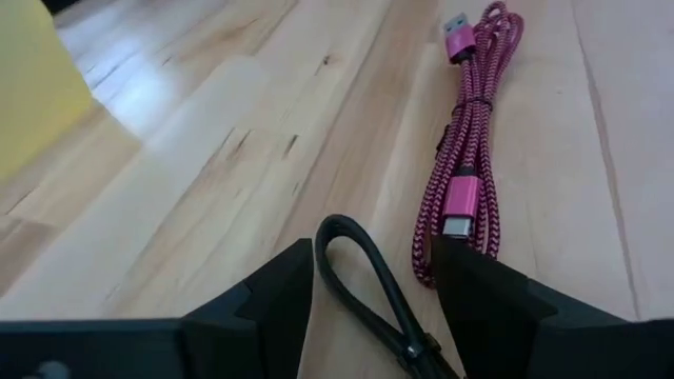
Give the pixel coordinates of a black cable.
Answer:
(356, 262)

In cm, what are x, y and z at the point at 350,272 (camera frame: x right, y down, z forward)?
(0.4, 2.8, 12.1)

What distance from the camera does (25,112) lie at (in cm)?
18.2

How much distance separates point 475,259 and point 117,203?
0.512 ft

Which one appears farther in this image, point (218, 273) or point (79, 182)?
point (79, 182)

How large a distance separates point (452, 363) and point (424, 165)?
79 mm

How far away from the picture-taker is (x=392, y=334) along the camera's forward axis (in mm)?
102

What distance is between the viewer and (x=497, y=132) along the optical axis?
6.12 inches

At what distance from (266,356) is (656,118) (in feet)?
0.62

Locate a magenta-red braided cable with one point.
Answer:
(470,147)

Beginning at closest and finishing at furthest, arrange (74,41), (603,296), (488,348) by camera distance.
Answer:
(488,348) → (603,296) → (74,41)

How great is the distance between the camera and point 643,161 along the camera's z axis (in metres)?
0.14

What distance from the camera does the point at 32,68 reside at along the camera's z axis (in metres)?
0.18

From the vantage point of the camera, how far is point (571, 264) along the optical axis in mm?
113

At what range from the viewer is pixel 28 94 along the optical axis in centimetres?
18.2

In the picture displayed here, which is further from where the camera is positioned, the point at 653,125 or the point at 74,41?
the point at 74,41

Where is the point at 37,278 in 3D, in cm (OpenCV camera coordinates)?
(-12.3, 3.5, 13.7)

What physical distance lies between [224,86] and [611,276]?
20.9cm

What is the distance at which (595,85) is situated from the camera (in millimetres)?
168
